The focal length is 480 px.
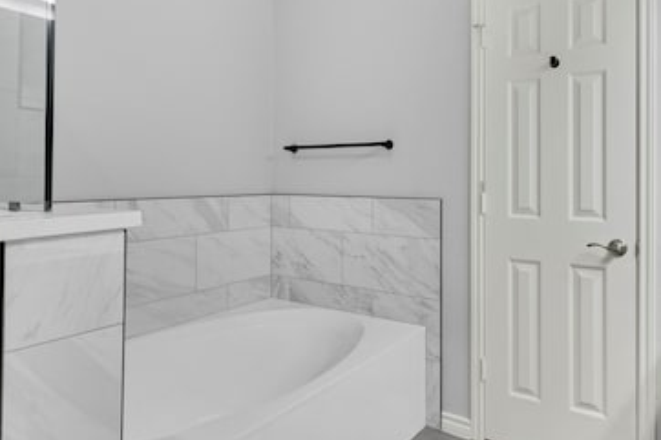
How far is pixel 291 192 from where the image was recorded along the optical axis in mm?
2825

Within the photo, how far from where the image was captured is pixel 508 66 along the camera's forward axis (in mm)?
1950

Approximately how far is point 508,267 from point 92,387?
5.23 ft

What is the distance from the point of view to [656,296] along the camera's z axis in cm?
166

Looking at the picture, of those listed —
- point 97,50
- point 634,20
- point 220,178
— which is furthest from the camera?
point 220,178

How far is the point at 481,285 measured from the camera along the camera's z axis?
2.13 meters

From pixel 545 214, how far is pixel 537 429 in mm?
897

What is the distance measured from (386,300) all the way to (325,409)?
0.79m

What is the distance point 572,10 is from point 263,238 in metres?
1.94

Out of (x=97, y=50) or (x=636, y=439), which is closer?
(x=636, y=439)

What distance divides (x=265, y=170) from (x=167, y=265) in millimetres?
790

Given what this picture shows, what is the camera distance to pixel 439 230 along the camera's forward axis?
2230 millimetres

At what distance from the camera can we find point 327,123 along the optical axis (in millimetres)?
2637

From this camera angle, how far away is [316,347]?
2495 mm

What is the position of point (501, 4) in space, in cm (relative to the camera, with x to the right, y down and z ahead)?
(75, -94, 195)

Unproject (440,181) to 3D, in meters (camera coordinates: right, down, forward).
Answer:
(0.53, -0.19, 2.23)

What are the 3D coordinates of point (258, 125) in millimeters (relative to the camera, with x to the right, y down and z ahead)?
(-393, -553, 2806)

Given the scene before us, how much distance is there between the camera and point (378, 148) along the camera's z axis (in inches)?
95.5

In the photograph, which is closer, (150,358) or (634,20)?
(634,20)

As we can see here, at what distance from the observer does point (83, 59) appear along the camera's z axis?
2072mm

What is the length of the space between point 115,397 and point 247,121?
1929mm

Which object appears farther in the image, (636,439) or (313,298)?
(313,298)

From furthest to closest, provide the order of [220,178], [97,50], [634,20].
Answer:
[220,178], [97,50], [634,20]
